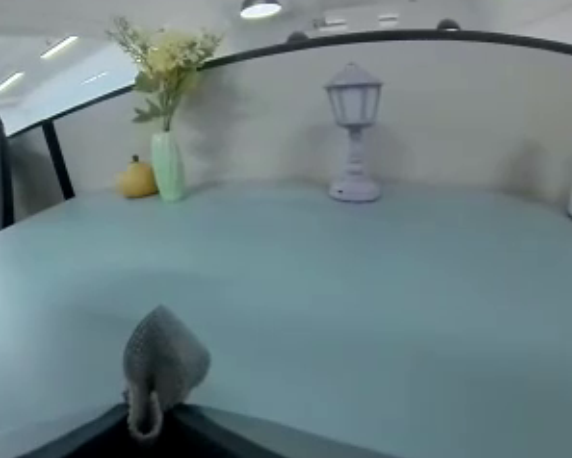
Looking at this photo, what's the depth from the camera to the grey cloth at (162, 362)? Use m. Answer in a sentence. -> I'd estimate 0.086 m.
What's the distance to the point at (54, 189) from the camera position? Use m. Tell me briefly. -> 0.703 m, roughly.
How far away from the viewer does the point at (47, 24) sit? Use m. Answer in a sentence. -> It's about 1.832 m away.
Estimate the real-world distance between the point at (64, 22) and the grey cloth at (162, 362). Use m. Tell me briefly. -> Somewhere around 3.520 m.
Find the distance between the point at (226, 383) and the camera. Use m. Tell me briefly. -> 0.156 m.
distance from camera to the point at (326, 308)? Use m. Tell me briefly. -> Close to 0.227 m.
